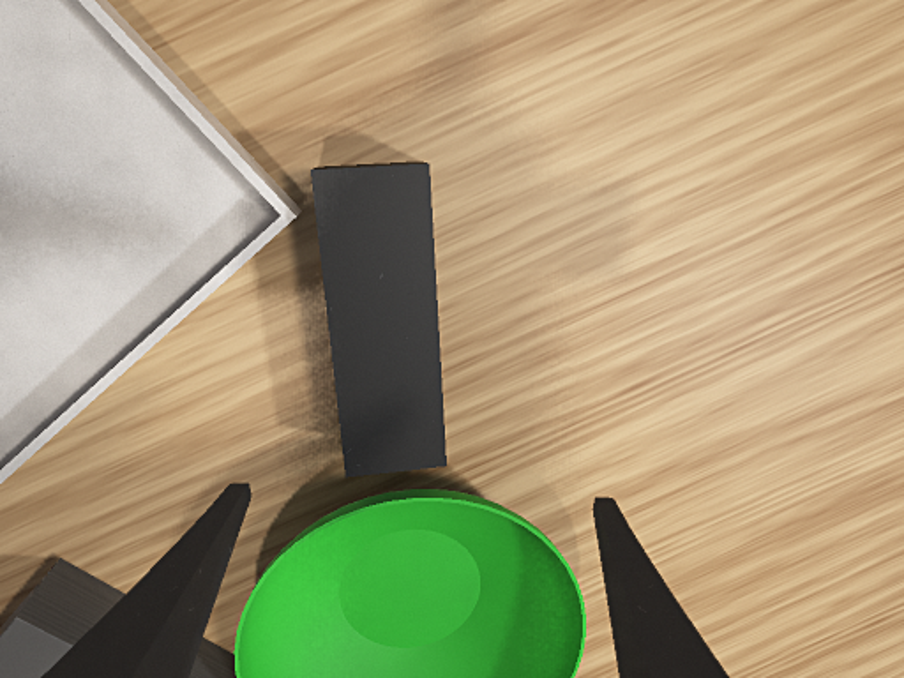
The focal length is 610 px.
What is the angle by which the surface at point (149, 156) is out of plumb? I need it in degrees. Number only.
90

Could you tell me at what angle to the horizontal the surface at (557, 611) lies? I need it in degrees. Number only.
51

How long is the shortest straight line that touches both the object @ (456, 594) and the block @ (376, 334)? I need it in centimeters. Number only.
1.0

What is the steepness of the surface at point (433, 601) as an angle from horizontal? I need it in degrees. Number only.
0

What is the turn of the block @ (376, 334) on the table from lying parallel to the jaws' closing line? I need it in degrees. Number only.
86

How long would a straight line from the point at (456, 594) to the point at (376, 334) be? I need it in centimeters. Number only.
16.6

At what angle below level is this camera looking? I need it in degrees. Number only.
71

